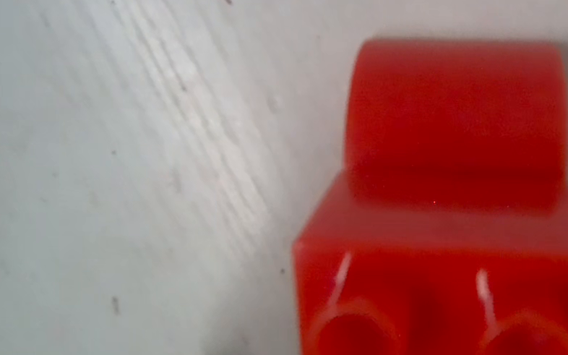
<question>Depth reading at the short rounded red brick at (457,118) in meters?</question>
<answer>Estimated at 0.065 metres.</answer>
<question>Compute the norm of the vector from the short rounded red brick at (457,118) to the spot at pixel (276,181). [meters]</question>
<answer>About 0.041 metres.</answer>
<question>Would you say the spot at pixel (276,181) is behind the spot at pixel (464,49), depth-wise, from the camera's view?</question>
<answer>Yes.</answer>
<question>distance from camera to the spot at pixel (299,179) in meters?</question>
<answer>That's 0.094 metres.</answer>
<question>Measure how far the spot at pixel (239,152) and the spot at pixel (299,179) are from each other. [meters]</question>
<answer>About 0.012 metres.</answer>
<question>Say the depth of the spot at pixel (239,152). [meters]</question>
<answer>Maybe 0.096 metres.</answer>
<question>How far would I have to move to get from the spot at pixel (108,146) to the spot at pixel (464,49) in a straight line in meters?</question>
<answer>Around 0.070 metres.</answer>
<question>I'm wondering how far the spot at pixel (274,50) is from the spot at pixel (115,91). [meters]</question>
<answer>approx 0.032 metres</answer>
